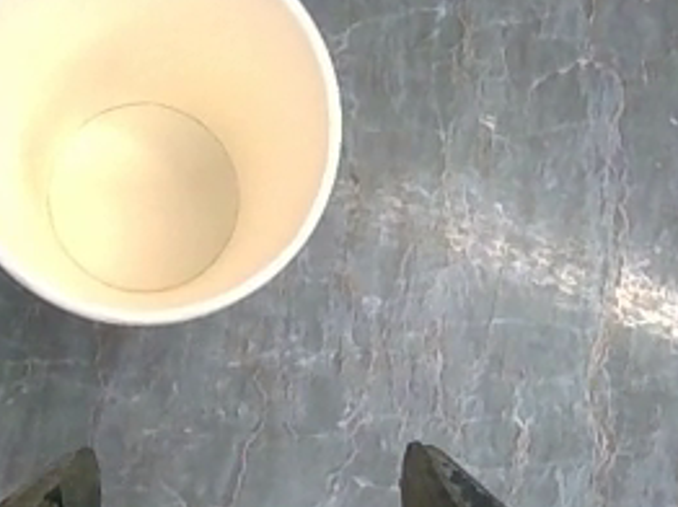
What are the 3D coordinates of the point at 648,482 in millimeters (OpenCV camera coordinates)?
(106, 79, 352)

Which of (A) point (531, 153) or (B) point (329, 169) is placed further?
(A) point (531, 153)

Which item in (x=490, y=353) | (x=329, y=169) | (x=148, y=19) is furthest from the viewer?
(x=490, y=353)

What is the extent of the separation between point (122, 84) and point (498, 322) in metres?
0.146

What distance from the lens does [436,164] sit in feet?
1.149

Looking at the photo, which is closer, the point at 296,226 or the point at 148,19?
the point at 296,226

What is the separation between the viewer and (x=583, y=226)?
358mm

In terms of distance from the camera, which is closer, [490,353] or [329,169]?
[329,169]

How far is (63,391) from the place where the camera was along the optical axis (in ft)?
1.047

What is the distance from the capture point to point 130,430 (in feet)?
1.055

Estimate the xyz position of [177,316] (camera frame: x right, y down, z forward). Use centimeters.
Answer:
(-3.5, 1.4, 22.0)

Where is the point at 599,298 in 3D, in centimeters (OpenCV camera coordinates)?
(8.9, 1.6, 35.6)

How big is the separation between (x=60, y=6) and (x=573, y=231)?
19.2 centimetres

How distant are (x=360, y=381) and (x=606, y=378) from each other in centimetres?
8.6

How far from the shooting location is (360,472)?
0.334 meters

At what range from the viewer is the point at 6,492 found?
312 millimetres

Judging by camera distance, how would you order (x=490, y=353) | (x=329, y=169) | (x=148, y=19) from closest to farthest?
(x=329, y=169)
(x=148, y=19)
(x=490, y=353)

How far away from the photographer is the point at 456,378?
0.344m

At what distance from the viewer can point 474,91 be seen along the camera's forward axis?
1.167 feet

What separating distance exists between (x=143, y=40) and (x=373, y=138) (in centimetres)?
9.8

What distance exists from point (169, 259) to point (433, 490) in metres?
0.210

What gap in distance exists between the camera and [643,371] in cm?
35.6

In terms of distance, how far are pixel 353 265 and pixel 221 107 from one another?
0.072 m
